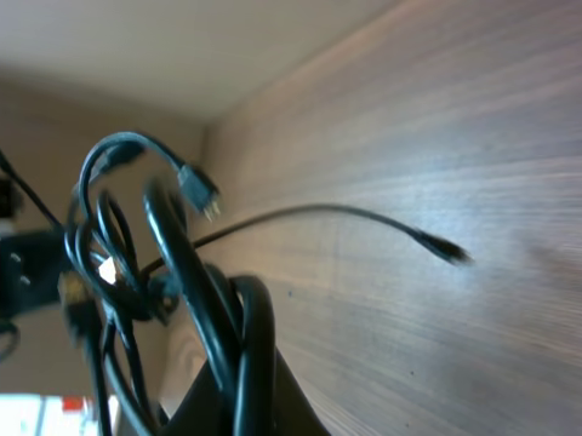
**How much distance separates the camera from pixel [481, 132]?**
38.9 centimetres

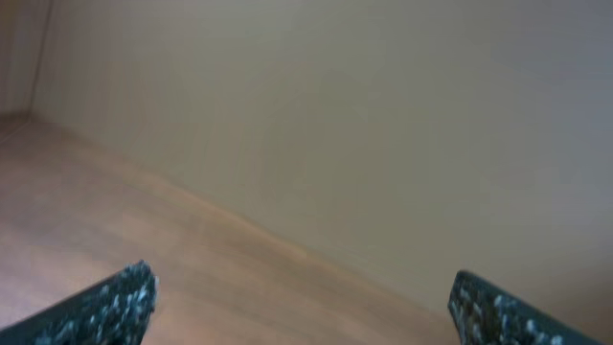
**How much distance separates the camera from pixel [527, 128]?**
59.1 centimetres

